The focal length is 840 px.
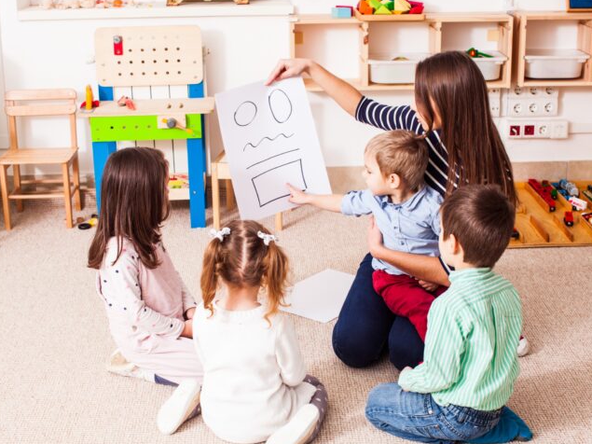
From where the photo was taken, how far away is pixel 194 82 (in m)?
3.68

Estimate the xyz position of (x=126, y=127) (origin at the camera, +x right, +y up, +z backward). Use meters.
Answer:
(-0.70, 0.39, -3.45)

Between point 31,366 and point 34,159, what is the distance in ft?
4.43

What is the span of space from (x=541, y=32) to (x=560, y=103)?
345 millimetres

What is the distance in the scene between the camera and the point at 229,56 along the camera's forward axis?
3833 mm

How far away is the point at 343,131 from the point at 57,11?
1402 mm

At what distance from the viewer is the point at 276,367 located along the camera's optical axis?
1995 millimetres

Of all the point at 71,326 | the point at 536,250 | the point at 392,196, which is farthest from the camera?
the point at 536,250

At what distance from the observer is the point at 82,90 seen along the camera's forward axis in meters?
3.87

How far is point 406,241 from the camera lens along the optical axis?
2326mm

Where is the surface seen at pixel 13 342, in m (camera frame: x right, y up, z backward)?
(-0.88, -0.38, -2.61)

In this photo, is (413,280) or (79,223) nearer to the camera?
(413,280)

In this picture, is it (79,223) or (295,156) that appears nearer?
(295,156)

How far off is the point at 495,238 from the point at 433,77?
0.54 m

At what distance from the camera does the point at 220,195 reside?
3977 mm

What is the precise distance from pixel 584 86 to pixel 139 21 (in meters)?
2.05

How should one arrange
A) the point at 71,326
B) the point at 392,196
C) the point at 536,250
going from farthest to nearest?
the point at 536,250
the point at 71,326
the point at 392,196

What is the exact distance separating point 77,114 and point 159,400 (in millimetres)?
1856

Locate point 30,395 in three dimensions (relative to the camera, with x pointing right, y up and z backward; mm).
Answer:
(-735, -478, -2314)

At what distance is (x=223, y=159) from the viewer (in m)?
3.51

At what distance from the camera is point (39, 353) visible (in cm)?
254

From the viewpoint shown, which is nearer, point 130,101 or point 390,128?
point 390,128

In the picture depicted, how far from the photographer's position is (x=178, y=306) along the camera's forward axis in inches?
94.8
